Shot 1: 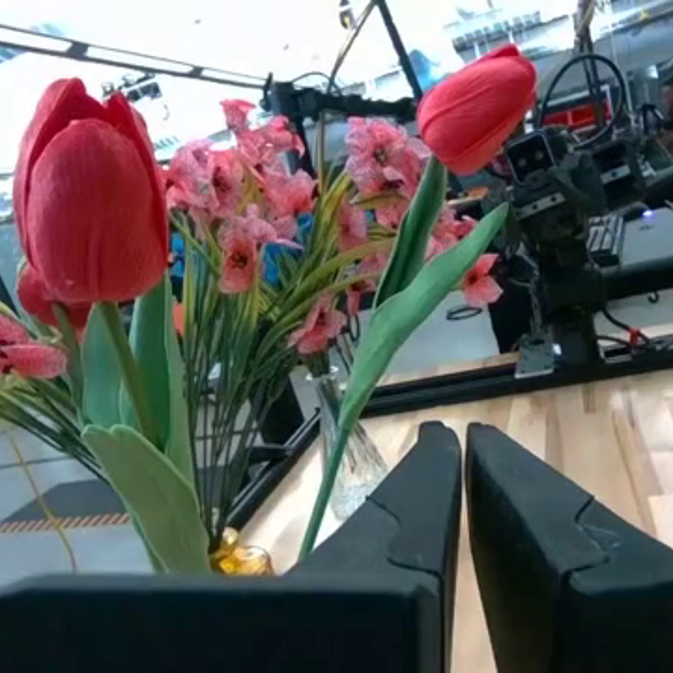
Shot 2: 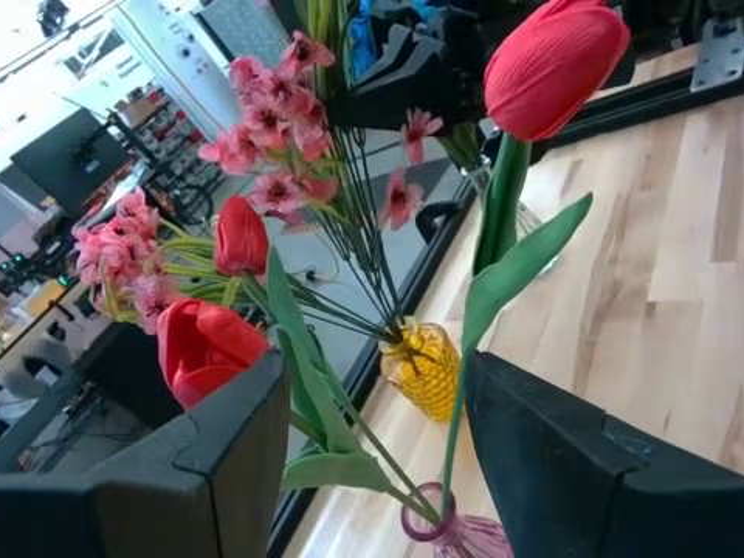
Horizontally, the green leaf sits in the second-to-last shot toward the left.
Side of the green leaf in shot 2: right.
